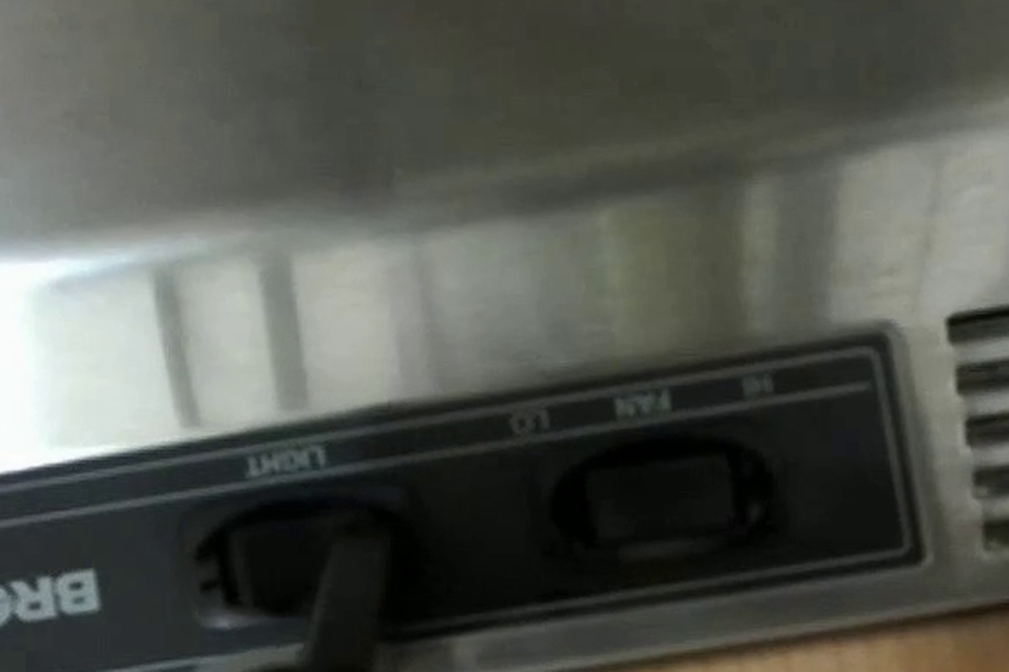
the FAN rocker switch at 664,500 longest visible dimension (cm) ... 3
